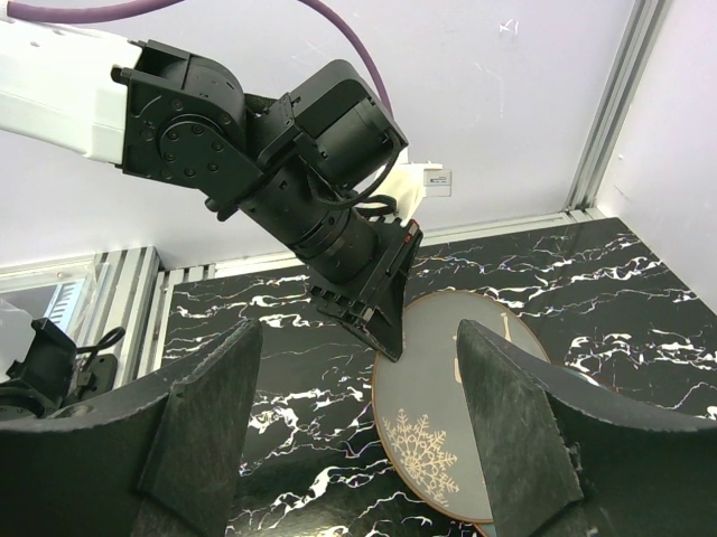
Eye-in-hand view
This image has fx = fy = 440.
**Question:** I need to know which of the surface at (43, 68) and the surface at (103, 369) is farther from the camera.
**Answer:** the surface at (103, 369)

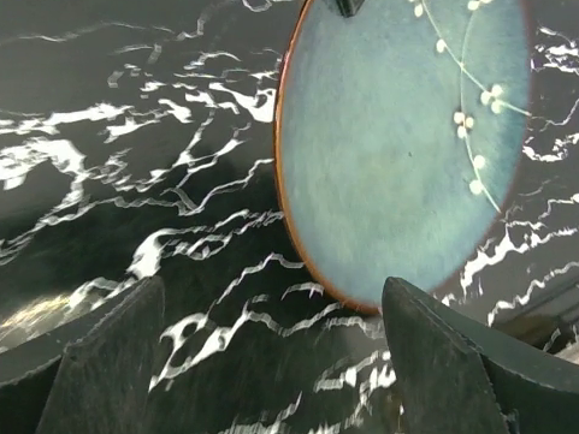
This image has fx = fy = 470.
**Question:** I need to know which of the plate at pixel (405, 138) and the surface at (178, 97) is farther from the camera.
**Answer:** the surface at (178, 97)

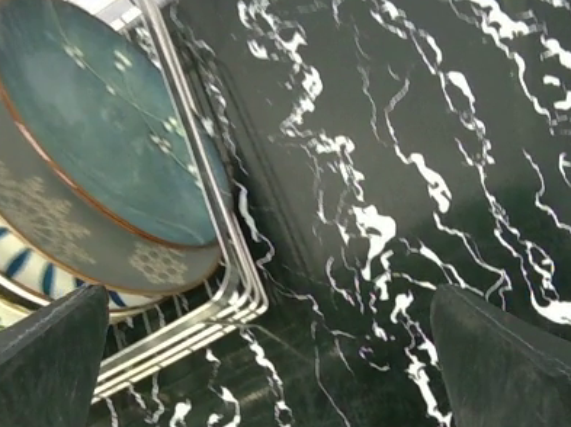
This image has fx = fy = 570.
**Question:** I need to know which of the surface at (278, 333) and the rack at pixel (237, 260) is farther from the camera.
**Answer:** the surface at (278, 333)

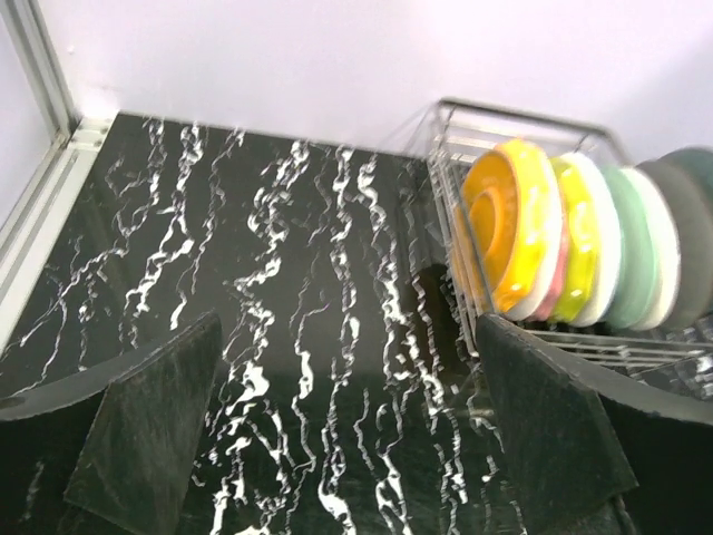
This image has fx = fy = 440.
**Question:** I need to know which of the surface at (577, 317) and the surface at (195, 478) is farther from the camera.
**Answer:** the surface at (577, 317)

